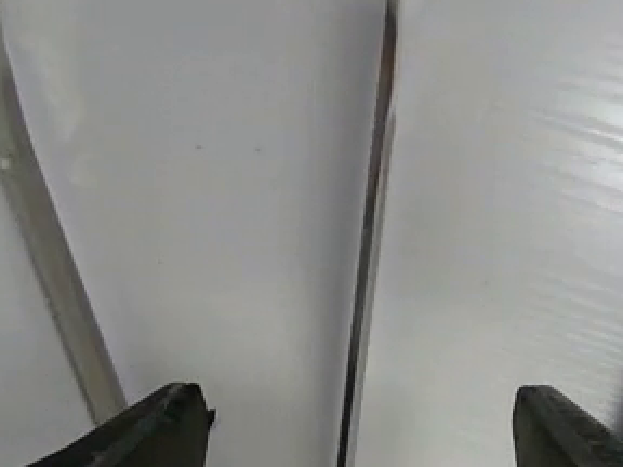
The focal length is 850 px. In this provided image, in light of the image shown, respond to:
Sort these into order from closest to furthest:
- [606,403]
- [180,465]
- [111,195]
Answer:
[180,465] < [606,403] < [111,195]

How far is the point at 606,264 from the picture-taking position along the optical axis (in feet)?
0.703

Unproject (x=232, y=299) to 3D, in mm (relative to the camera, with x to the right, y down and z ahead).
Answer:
(-21, 18, 226)

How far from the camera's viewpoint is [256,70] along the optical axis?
0.752 ft

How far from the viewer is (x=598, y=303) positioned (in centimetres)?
21.4

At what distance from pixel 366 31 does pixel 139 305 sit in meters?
0.094

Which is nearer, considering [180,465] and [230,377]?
[180,465]

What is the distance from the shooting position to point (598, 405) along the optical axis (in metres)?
0.212

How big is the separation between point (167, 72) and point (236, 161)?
30mm

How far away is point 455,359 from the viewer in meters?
0.218

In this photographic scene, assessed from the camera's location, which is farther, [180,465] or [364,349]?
[364,349]

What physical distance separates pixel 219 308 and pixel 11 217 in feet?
0.201

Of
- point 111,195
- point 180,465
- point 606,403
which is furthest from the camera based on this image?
point 111,195

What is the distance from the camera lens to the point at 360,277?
0.730 ft

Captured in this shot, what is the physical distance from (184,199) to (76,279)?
0.036 m

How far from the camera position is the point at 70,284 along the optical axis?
0.232 m

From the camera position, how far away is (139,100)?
0.233m

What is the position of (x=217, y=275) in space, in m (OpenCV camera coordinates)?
(-0.025, 0.012, 0.227)

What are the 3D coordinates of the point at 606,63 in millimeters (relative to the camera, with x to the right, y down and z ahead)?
(77, -44, 218)

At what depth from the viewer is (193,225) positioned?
229 mm

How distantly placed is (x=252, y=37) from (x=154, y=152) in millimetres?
40

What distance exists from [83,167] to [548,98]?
12.4 cm

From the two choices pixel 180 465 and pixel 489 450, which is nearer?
pixel 180 465
